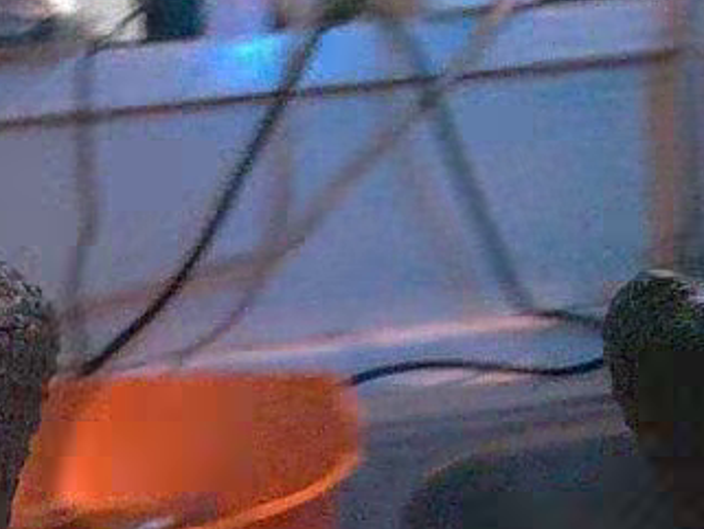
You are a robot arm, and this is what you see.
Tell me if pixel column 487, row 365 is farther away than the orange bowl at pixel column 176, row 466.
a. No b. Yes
b
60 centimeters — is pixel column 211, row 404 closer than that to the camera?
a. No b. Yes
b
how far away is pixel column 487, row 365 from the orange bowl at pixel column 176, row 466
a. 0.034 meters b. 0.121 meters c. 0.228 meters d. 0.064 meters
c
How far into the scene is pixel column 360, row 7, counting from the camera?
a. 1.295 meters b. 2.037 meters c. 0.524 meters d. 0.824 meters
c
